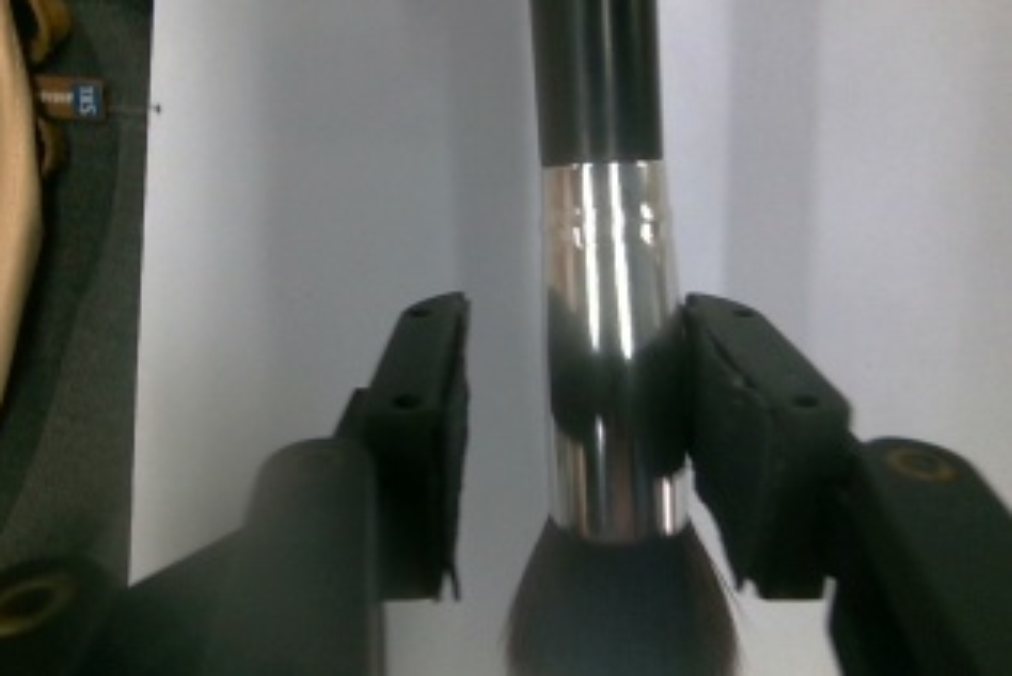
The overall length of the silver ferrule works out to 49 mm.
The silver ferrule has a width of 18 mm.
The vector from the silver ferrule near column 613, row 321 to the makeup brush near column 622, row 610 has a length of 36 mm.
The depth of the makeup brush near column 622, row 610 is 87 mm.
